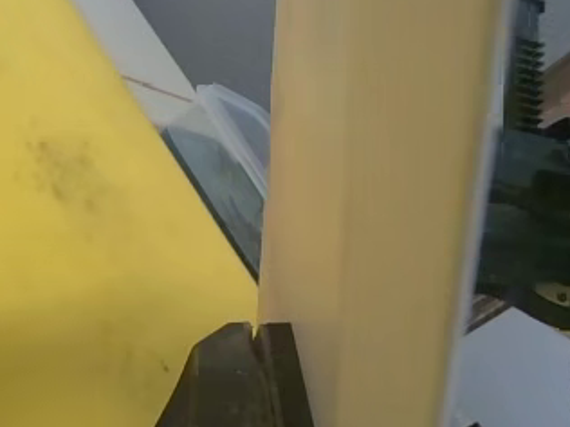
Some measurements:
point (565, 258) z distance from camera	16cm
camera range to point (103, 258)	31cm
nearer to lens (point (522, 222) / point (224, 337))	point (224, 337)
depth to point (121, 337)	28cm
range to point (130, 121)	44cm
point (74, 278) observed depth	28cm
